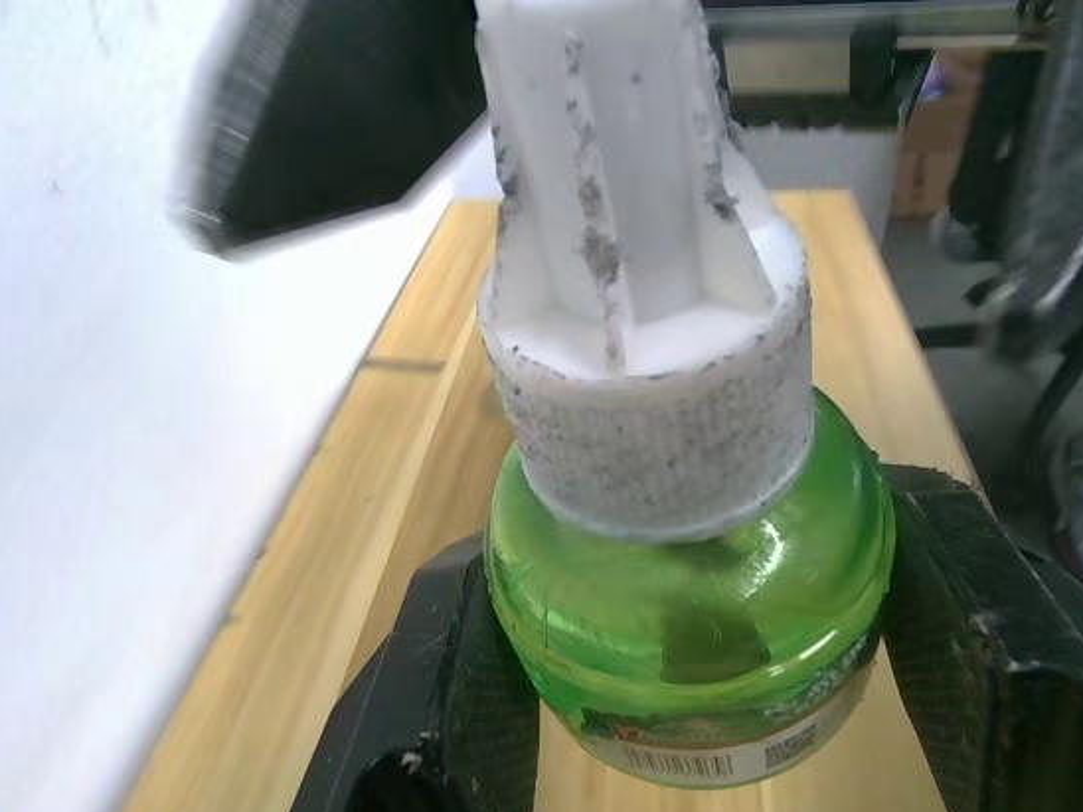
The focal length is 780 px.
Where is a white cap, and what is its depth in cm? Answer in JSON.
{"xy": [643, 305], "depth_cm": 5.7}
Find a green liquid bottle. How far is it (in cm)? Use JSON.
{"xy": [700, 662], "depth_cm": 6.9}
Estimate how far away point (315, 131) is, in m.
0.076
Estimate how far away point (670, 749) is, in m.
0.074
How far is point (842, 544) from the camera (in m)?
0.072
